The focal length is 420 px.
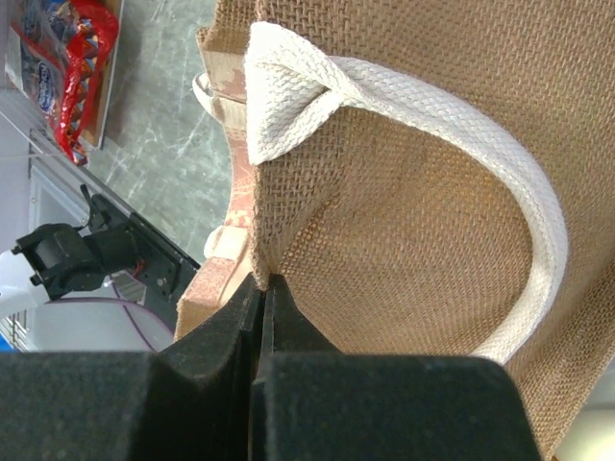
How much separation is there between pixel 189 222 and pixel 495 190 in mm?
435

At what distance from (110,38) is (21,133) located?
1.118 ft

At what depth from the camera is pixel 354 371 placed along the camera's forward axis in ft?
0.108

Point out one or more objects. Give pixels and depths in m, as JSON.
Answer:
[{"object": "grocery bag", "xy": [405, 192], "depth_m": 0.154}]

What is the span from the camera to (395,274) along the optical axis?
16.6 cm

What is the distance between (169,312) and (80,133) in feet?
0.913

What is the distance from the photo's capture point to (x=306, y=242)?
145 mm

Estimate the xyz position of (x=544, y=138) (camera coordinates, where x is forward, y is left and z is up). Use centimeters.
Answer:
(17.5, -9.7, 3.8)

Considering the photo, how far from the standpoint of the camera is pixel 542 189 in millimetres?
157

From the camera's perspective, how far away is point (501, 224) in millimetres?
168

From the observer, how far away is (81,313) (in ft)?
2.457

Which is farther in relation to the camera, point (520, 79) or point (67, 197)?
point (67, 197)

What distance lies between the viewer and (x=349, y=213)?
148mm

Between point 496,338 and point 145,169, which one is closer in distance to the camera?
point 496,338

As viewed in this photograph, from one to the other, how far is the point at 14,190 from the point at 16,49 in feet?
0.984

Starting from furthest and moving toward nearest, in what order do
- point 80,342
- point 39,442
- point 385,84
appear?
point 80,342 > point 385,84 > point 39,442

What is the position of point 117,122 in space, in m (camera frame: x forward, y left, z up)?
(0.566, 0.266, 0.151)

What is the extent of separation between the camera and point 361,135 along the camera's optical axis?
0.443 feet
